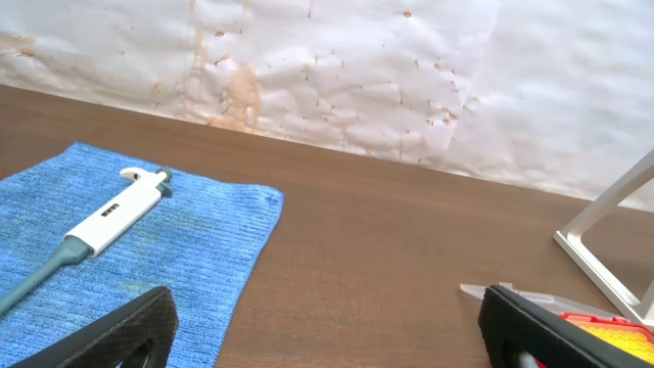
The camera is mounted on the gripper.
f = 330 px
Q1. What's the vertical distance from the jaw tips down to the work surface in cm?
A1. 17.2

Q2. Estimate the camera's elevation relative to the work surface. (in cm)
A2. 25.0

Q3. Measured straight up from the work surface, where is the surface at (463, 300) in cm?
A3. 0.0

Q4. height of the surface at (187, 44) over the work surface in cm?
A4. 12.8

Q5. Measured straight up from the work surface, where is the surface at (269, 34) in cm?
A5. 17.0

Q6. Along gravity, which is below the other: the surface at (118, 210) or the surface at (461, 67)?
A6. surface at (118, 210)

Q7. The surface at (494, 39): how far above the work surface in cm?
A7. 23.9

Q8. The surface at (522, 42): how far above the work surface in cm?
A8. 24.5

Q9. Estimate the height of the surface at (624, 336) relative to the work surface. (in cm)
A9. 5.9

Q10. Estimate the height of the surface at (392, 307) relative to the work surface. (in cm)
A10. 0.0

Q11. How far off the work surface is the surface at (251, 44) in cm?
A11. 14.9

